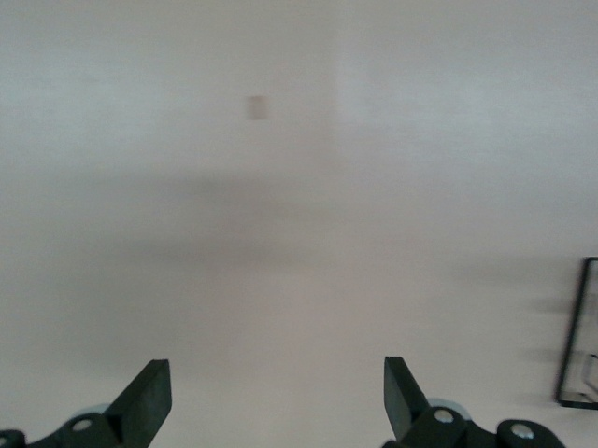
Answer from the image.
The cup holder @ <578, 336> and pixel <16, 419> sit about 35.5 inches from each other.
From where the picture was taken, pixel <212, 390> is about 22.6 inches away.
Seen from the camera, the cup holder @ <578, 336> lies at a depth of 20.0 inches.
